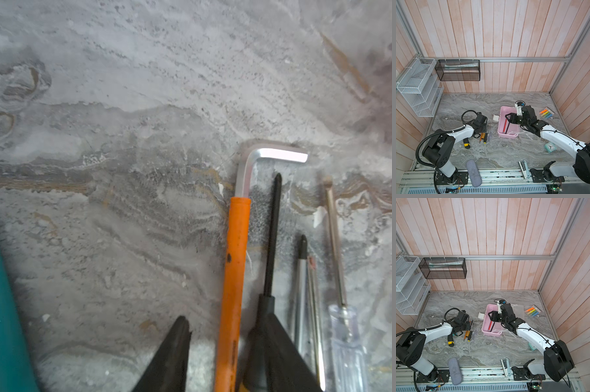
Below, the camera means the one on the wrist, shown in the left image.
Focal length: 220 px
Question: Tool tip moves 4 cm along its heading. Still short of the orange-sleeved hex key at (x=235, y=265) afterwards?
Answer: no

